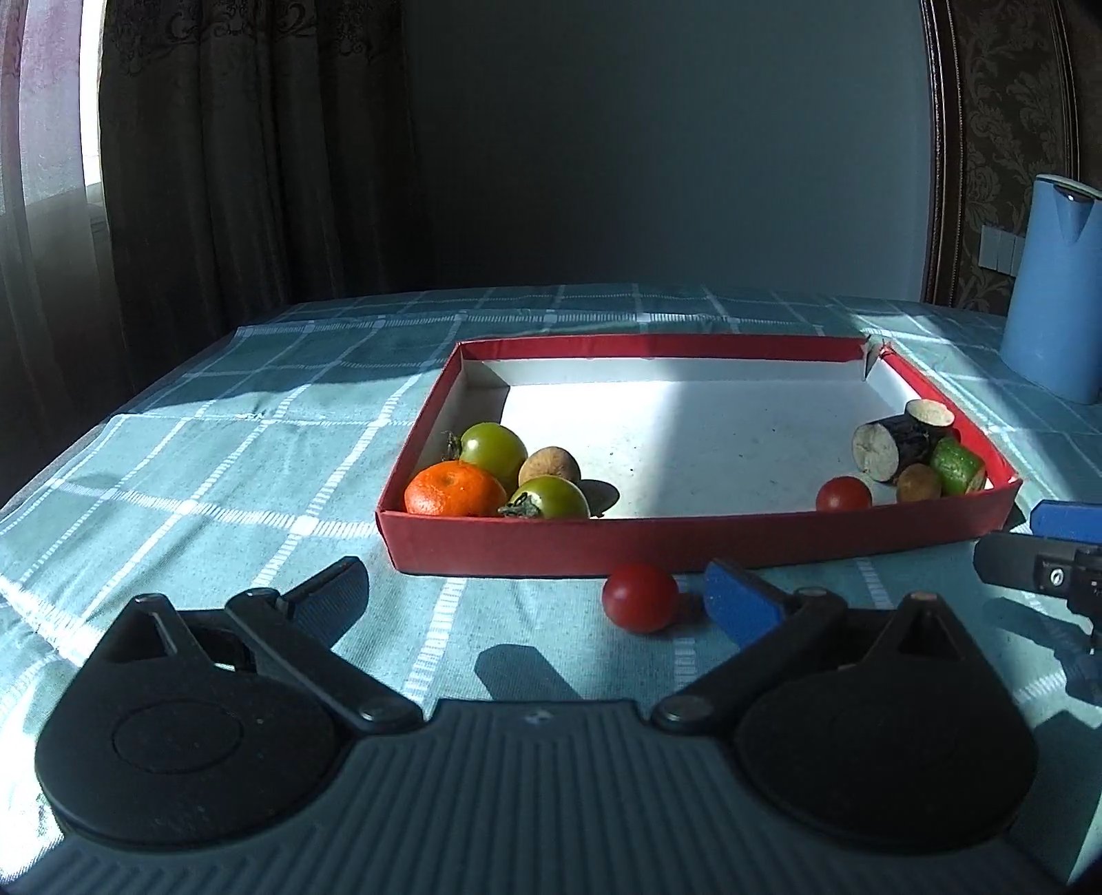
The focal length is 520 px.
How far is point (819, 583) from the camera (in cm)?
18.6
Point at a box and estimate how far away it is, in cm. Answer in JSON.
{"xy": [717, 439], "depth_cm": 28.6}
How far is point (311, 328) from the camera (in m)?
0.533
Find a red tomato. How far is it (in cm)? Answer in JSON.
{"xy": [640, 597], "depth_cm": 16.8}
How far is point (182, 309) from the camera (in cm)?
74.2
